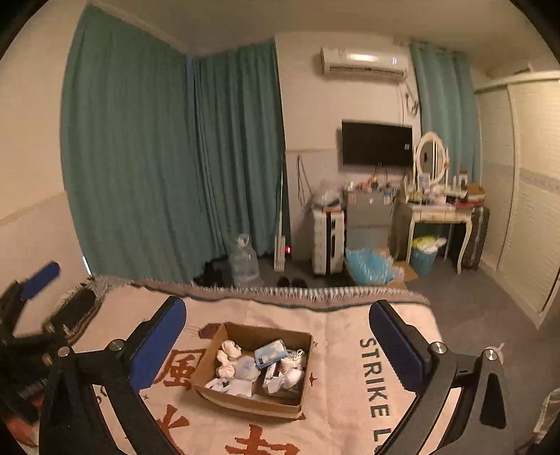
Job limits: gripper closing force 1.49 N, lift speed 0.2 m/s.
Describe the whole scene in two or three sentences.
A gripper reaches over a bed with a pale peach cover, where an open cardboard box holds several white and pale blue items. Behind the bed are long teal curtains, a wall-mounted screen under an air conditioner, a white suitcase and a dressing table with an oval mirror. A pale wardrobe with sliding doors stands along the right side.

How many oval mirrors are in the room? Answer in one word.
One

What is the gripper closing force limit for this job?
The gripper closing force limit is 1.49 N.

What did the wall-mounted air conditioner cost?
Can't tell from the photo.

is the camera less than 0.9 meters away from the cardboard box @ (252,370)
Yes

